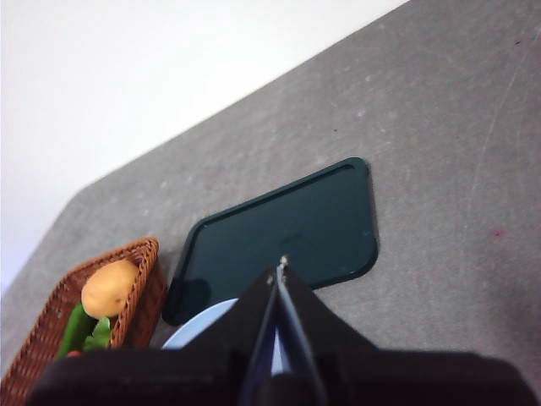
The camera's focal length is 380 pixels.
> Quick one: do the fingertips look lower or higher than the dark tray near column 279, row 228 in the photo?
lower
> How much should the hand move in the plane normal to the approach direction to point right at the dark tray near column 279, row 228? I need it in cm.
right: 0.2 / down: 11.4
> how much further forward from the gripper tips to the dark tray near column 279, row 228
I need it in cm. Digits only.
28.9
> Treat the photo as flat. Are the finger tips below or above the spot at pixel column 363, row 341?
above
